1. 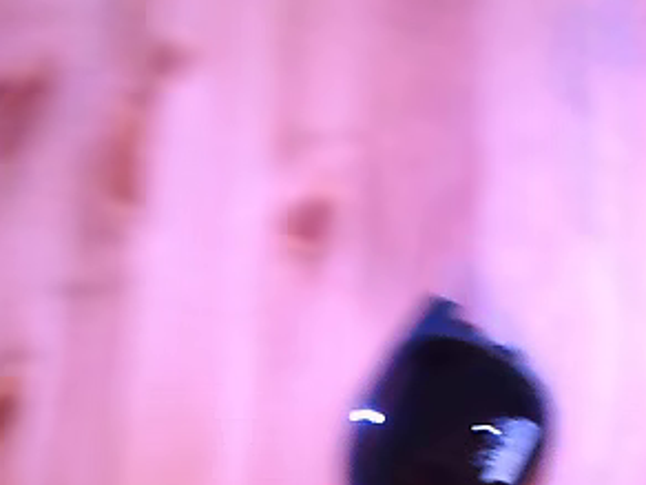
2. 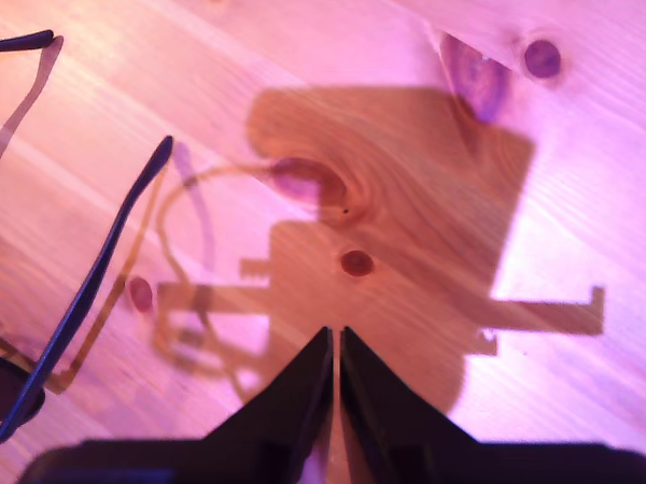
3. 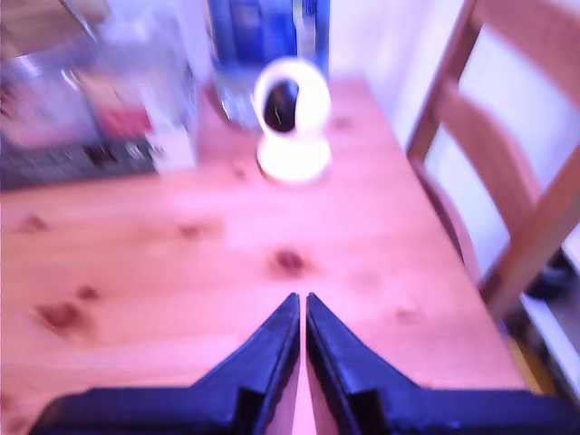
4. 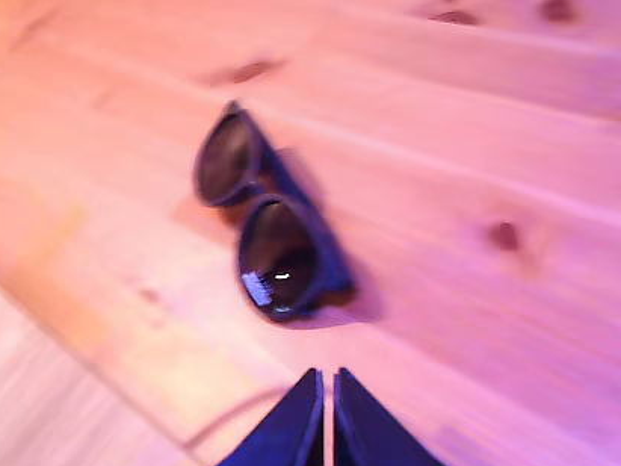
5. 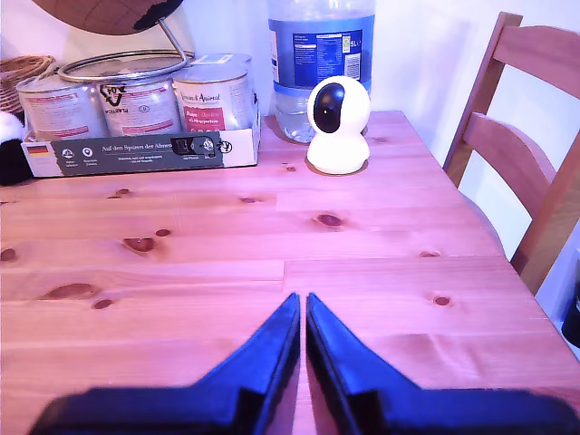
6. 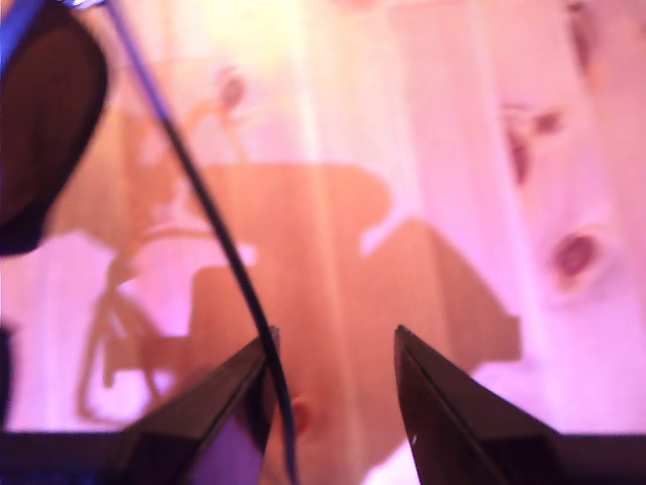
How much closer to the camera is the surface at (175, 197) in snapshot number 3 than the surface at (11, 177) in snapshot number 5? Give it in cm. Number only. 10.3
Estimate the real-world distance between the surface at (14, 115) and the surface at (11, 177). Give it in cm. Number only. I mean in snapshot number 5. 10.8
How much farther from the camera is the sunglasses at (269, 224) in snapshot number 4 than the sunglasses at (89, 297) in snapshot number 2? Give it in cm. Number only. 8.8
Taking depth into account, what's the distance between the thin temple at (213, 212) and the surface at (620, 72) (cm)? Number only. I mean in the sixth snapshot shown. 22.5
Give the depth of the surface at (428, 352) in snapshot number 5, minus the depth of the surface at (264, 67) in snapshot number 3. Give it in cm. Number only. -20.0
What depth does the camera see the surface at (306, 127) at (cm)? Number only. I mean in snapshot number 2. 21.4
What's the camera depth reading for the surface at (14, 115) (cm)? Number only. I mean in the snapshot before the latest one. 60.7
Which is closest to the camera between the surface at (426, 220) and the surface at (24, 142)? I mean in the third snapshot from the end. surface at (426, 220)
